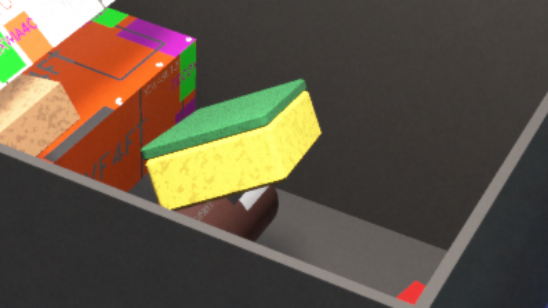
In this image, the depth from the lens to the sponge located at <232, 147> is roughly 47.8cm.
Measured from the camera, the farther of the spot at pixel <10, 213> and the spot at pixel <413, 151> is the spot at pixel <413, 151>.
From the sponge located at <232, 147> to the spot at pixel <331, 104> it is 20.1cm.
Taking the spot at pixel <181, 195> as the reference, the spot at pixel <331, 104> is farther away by 18.1cm.
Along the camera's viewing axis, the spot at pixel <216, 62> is 69.8cm out.
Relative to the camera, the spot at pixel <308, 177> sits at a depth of 70.9cm.
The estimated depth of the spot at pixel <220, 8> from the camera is 67.5cm.
